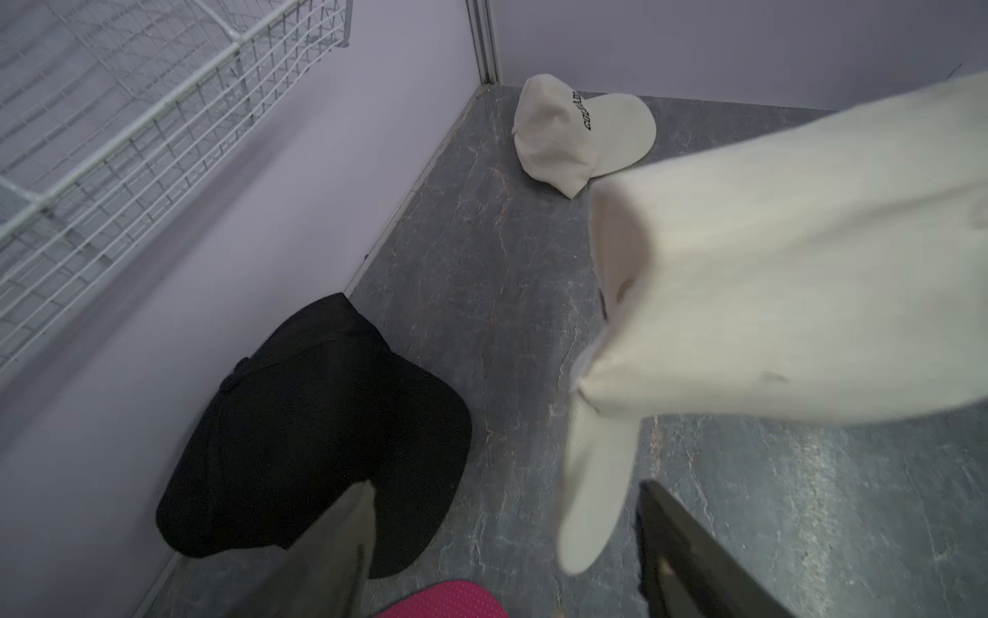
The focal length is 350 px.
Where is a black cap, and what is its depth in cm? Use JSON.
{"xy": [324, 415], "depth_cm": 28.3}
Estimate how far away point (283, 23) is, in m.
0.198
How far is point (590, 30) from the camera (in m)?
0.584
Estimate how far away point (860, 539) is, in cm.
27.8
